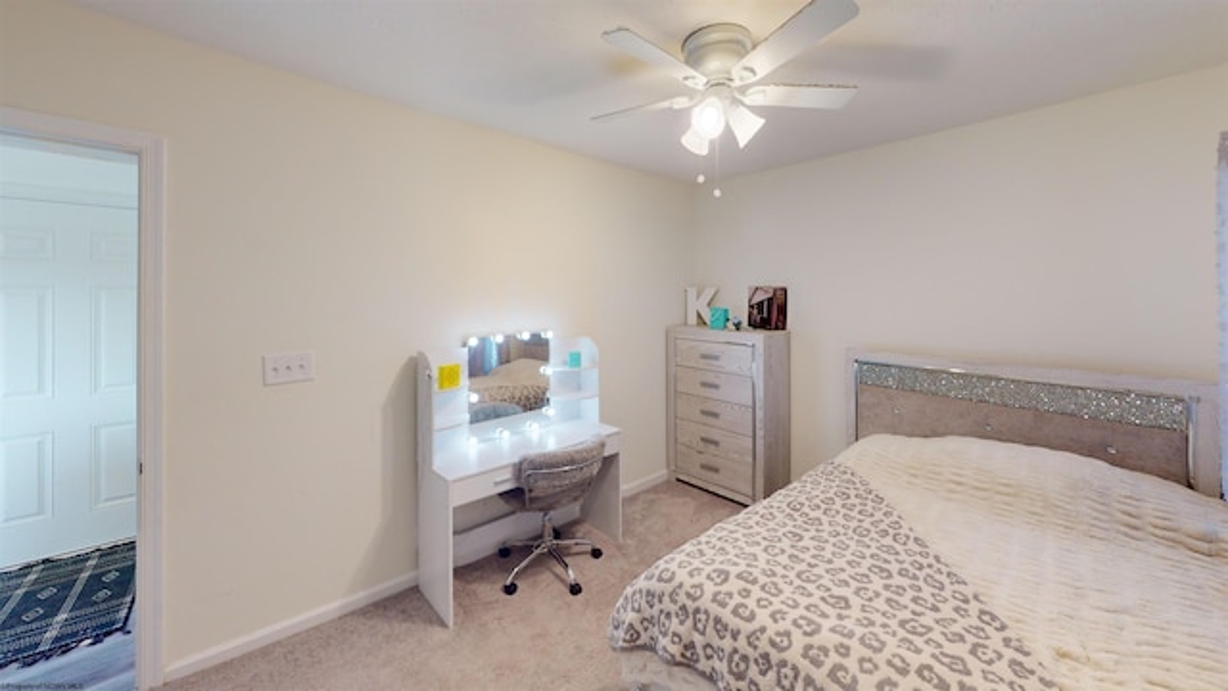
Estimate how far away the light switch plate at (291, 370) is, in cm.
205.5
